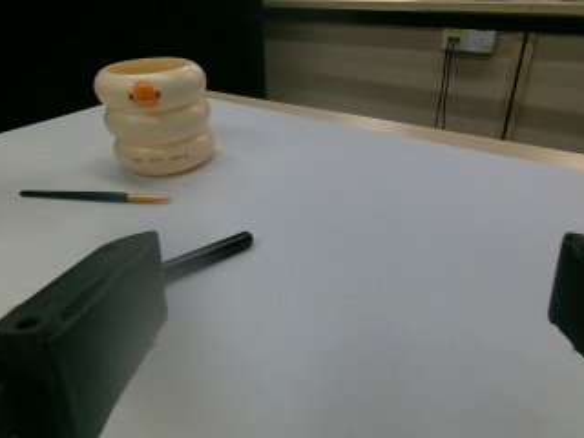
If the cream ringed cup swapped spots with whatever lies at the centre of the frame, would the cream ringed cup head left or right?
Right
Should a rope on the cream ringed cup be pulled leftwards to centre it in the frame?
No
